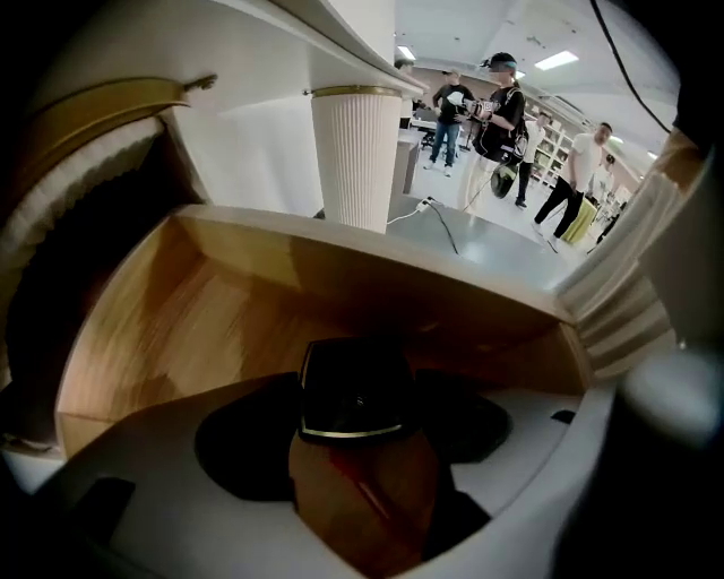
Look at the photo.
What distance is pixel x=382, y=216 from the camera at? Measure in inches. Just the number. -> 26.7
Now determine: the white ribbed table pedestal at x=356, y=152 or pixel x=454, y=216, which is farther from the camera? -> pixel x=454, y=216
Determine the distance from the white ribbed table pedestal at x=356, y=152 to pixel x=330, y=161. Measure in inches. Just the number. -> 3.5
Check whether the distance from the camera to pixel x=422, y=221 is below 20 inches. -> no
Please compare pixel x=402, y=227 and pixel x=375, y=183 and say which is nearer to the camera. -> pixel x=375, y=183
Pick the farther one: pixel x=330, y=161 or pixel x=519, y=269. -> pixel x=519, y=269
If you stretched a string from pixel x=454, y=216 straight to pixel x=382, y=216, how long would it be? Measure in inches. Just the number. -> 27.2
